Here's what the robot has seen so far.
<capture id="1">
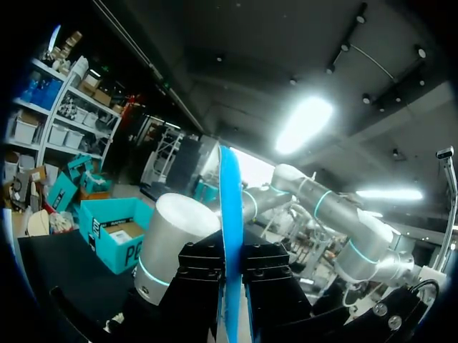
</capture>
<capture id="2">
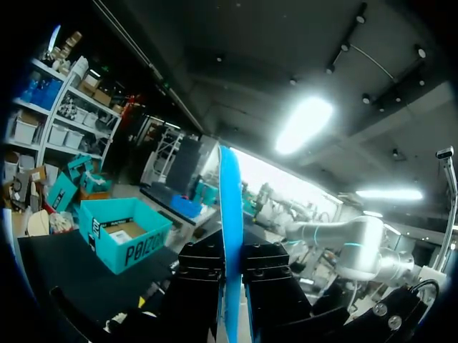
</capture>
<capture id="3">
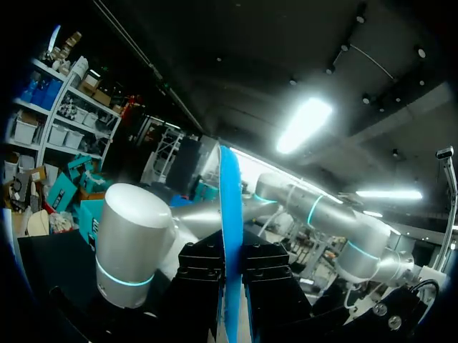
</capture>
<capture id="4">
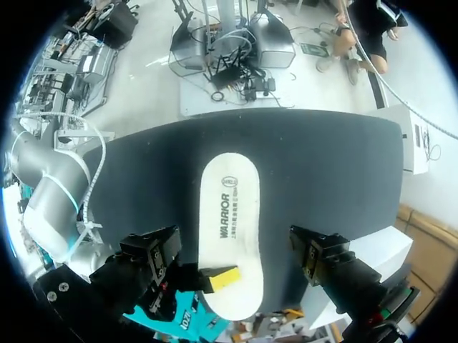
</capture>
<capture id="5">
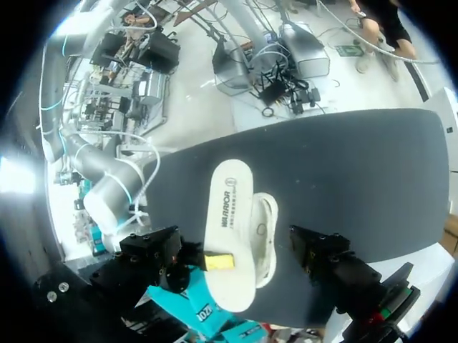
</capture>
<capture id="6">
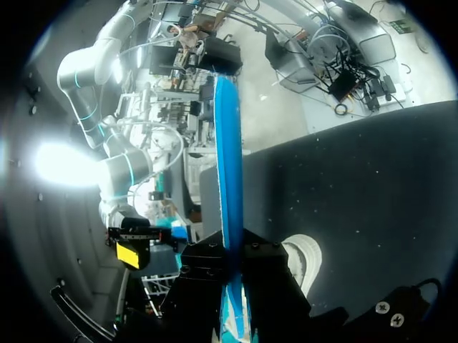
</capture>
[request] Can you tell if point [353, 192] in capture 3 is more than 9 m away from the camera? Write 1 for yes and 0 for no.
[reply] 0
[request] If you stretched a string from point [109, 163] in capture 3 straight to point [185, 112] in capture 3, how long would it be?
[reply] 3.26 m.
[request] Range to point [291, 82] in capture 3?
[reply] 2.09 m.
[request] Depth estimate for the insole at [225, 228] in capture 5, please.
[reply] 0.20 m.
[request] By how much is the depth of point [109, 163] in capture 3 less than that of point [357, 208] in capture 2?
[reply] 2.72 m.
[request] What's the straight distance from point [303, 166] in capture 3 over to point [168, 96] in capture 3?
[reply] 5.40 m.
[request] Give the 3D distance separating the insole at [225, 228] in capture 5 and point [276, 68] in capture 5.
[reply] 1.06 m.
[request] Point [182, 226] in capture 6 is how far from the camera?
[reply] 1.45 m.
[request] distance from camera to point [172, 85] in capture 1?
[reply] 3.31 m.
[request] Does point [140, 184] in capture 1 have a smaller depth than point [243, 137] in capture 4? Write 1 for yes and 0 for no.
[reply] 0
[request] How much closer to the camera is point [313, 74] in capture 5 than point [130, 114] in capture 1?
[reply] 1.49 m.
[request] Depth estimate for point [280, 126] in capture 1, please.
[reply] 3.87 m.
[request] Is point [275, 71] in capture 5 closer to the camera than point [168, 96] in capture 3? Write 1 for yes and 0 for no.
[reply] 1
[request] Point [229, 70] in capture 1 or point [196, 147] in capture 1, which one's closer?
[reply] Point [196, 147] in capture 1.
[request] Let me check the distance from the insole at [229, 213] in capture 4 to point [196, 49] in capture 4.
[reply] 0.96 m.
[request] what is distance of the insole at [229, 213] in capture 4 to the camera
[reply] 0.16 m.
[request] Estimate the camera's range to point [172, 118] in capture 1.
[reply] 4.66 m.
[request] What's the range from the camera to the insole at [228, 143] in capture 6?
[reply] 0.07 m.
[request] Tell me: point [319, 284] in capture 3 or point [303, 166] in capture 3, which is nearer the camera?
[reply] Point [319, 284] in capture 3.
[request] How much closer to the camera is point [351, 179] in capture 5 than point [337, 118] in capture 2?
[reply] 1.92 m.
